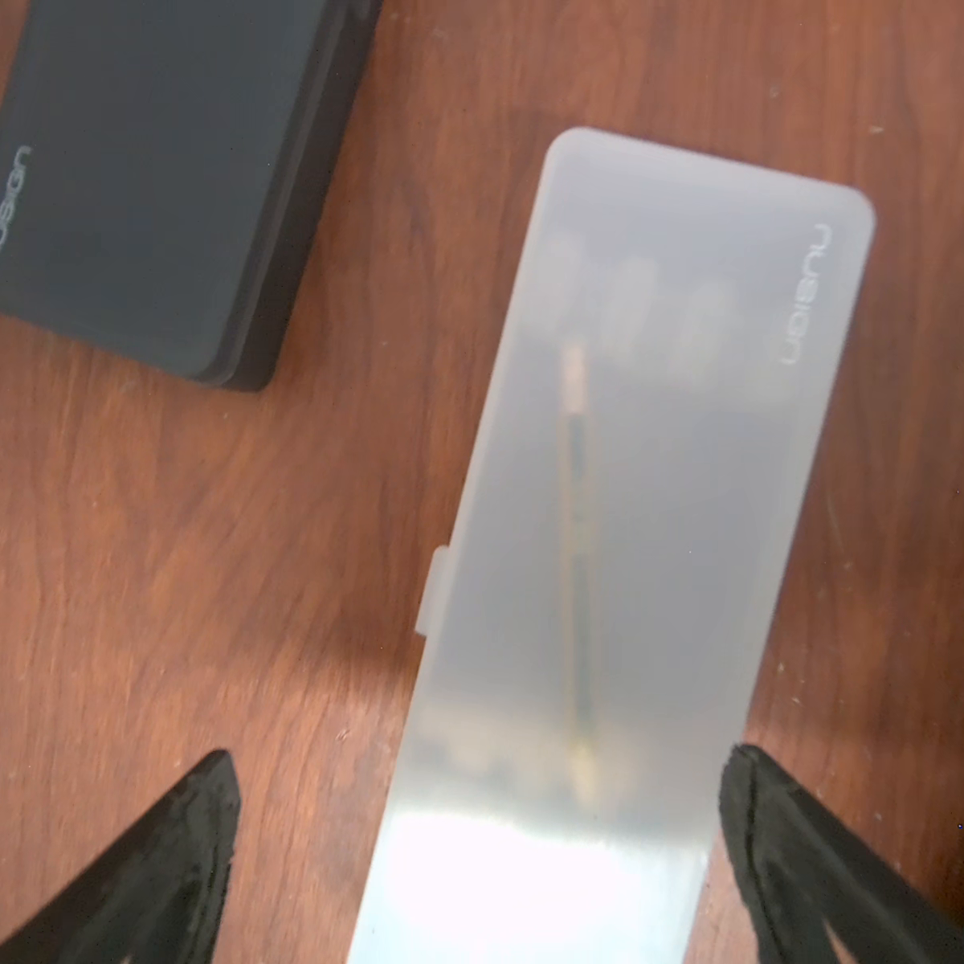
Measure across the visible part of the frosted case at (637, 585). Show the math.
True size ≈ 7.1 cm
Edges: (451, 537), (771, 620)
Size in the image = sqrt((771 - 451)^2 + (620 - 537)^2) = 331 px
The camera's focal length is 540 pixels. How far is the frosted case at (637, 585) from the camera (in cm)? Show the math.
Distance from the camera = focal length * true size / size in the image = 540 * 7.1 / 331 = 11.6 cm
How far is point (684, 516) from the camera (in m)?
0.12
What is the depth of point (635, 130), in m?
0.14
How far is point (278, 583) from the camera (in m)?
0.15
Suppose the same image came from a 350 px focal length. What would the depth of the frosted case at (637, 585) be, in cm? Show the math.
Distance from the camera = focal length * true size / size in the image = 350 * 7.1 / 331 = 7.5 cm
